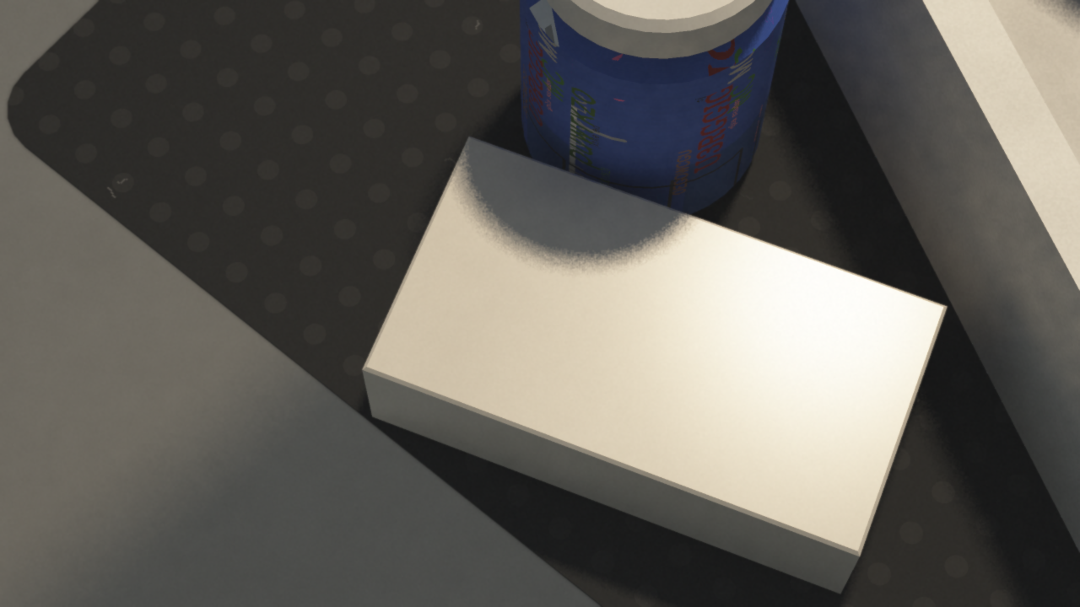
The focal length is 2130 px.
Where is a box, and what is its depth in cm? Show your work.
Location: (653, 362)
Edges: (408, 268), (896, 451)
Size in the image = sqrt((896 - 408)**2 + (451 - 268)**2) = 521 px
Physical size ~ 11.8 cm
Distance = focal length * physical size / size in the image = 2130 * 11.8 / 521 = 48.2 cm
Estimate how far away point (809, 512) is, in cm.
47.0
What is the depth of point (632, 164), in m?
0.50
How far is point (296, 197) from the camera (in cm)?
53.6
